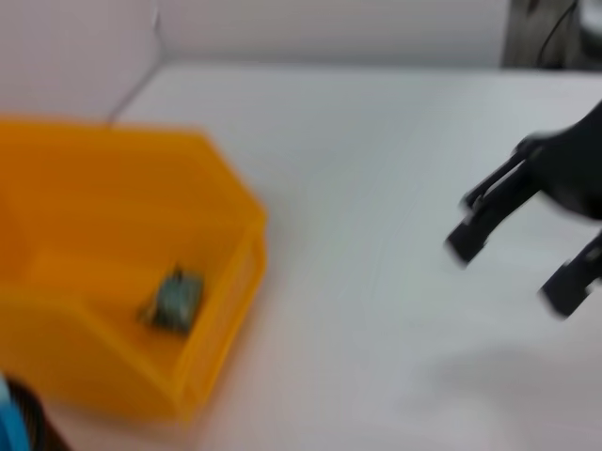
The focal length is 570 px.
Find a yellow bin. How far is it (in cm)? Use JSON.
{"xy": [107, 209], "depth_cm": 41.7}
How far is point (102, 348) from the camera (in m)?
0.290
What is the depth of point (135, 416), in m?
0.346
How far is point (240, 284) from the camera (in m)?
0.365
